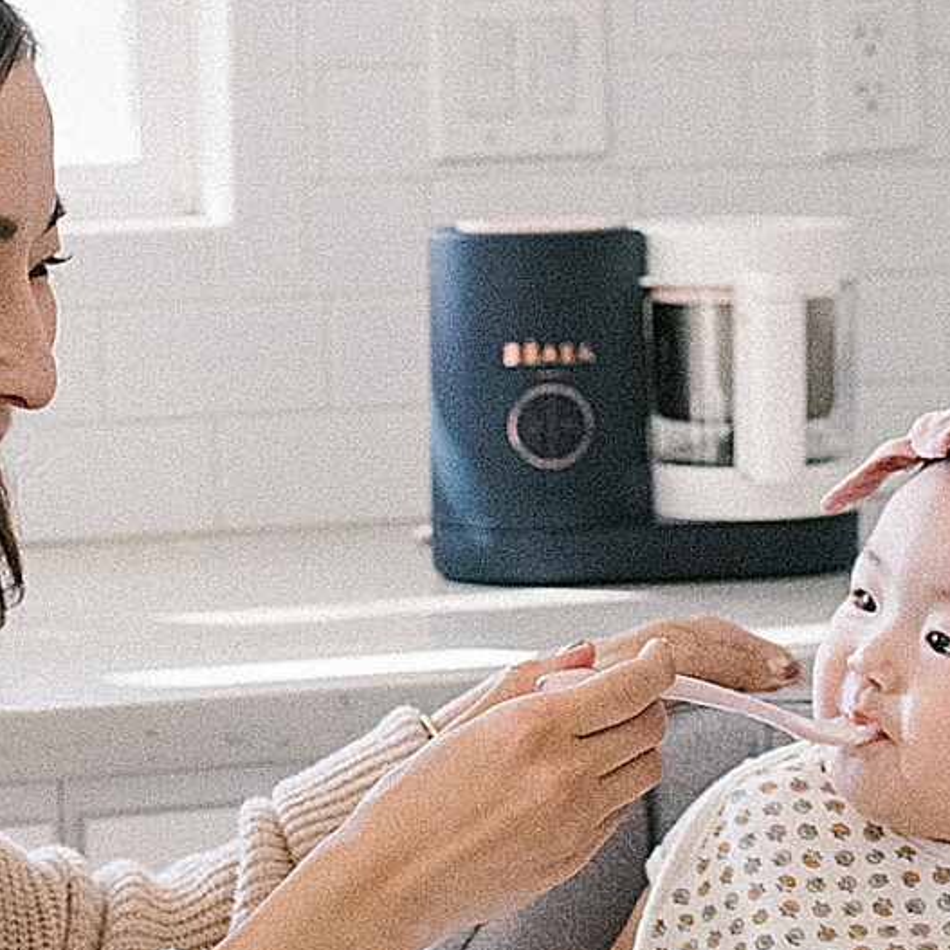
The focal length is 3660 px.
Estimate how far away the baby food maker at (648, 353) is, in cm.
256.8
